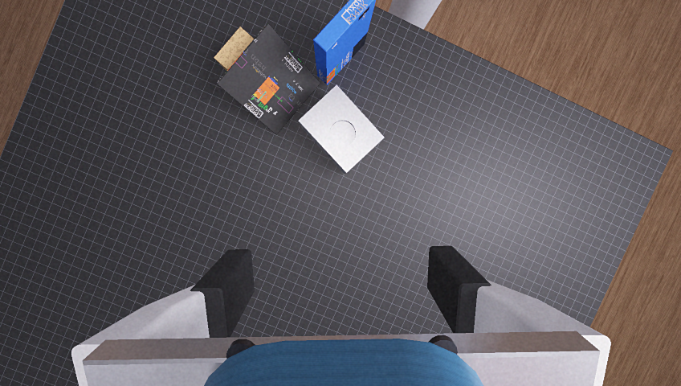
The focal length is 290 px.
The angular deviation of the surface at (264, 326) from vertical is 90°.
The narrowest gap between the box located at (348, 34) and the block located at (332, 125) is 1.7 cm.
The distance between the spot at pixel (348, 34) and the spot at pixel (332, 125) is 8.9 cm.
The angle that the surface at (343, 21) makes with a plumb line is 90°.
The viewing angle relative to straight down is 3°.
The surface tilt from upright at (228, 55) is 90°.
